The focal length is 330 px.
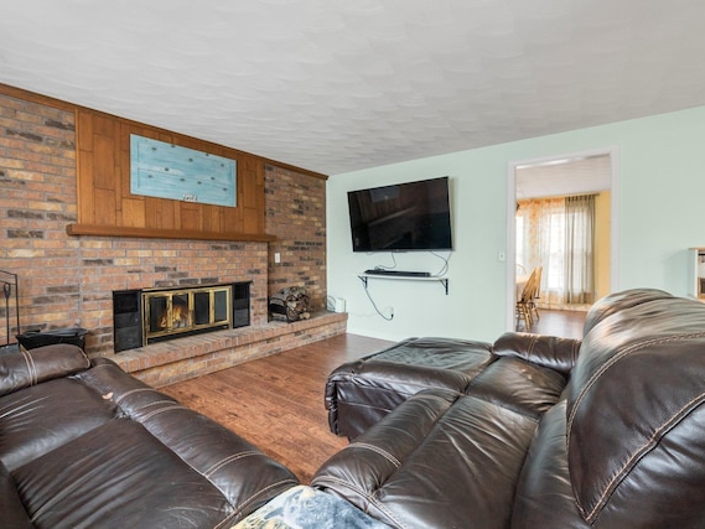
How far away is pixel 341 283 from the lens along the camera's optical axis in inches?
197

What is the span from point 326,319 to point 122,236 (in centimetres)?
243

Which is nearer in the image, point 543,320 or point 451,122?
point 451,122

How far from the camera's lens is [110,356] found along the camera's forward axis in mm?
2842

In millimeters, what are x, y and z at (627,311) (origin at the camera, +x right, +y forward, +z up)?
(970, 1139, -166)

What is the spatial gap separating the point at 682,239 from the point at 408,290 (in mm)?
2683

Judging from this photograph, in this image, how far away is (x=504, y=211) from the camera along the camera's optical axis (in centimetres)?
353

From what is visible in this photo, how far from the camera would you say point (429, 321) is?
417 centimetres

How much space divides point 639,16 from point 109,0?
261cm

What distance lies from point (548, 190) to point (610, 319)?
547cm

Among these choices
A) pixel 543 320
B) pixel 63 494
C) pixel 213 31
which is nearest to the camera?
pixel 63 494

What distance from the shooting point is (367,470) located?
0.90m

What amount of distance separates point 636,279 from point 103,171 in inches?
186

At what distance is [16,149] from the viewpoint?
2.53 metres

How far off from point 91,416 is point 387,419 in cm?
115

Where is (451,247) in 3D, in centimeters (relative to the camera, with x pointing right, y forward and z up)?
(116, 384, 20)

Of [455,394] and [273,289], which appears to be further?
[273,289]

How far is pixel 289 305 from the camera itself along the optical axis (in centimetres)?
409

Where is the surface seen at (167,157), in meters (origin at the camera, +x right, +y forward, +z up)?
(-1.75, 3.25, 1.01)

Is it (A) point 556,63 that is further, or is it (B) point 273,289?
(B) point 273,289

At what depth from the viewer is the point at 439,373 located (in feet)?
5.54

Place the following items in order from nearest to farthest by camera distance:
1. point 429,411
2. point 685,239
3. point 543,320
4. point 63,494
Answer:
point 63,494
point 429,411
point 685,239
point 543,320

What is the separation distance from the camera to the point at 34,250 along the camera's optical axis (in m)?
2.59
